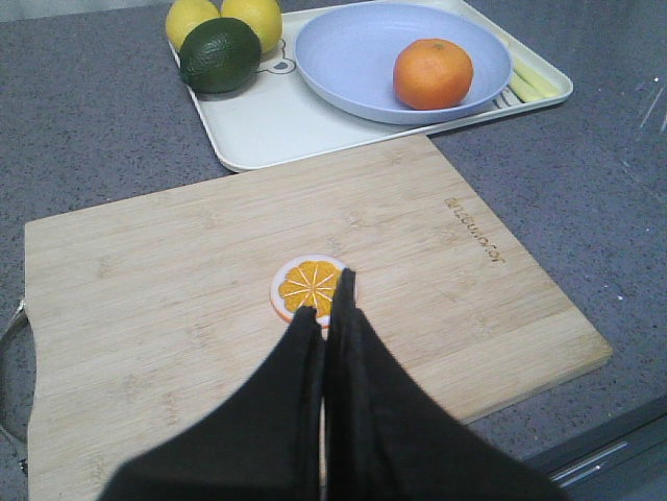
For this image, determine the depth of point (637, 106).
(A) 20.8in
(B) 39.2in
(A)
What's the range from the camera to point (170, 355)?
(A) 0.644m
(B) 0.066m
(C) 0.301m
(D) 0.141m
(C)
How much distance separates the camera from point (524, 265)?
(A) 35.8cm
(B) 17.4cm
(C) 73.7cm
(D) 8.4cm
(A)
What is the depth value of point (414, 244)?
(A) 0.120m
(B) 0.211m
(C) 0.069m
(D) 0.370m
(D)
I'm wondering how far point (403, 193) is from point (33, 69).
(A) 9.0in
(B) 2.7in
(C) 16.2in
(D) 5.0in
(C)
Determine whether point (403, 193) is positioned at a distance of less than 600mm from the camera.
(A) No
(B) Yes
(B)
